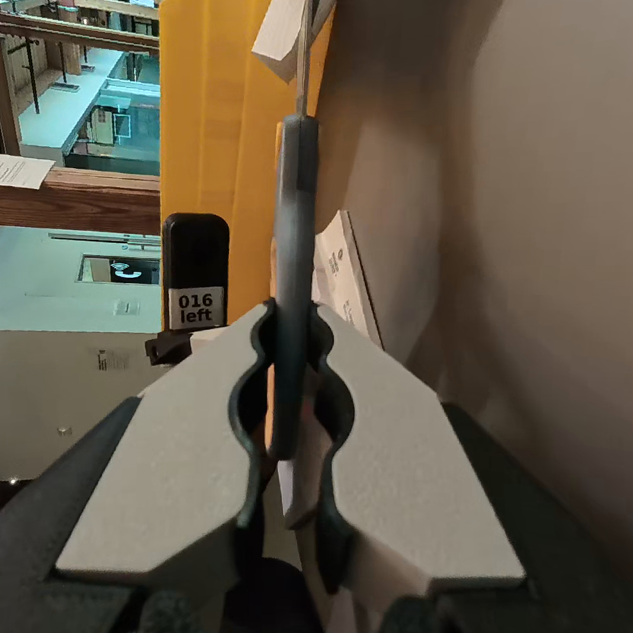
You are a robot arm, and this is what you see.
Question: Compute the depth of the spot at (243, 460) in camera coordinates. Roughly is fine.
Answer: Somewhere near 3 in.

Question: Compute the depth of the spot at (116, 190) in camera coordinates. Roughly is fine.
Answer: Somewhere near 67 in.

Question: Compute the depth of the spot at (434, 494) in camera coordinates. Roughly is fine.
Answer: Somewhere near 3 in.

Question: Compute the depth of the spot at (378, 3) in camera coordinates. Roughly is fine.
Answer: Somewhere near 10 in.

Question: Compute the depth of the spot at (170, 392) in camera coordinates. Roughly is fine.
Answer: Somewhere near 4 in.

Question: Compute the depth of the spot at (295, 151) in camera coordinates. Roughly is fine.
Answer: Somewhere near 5 in.

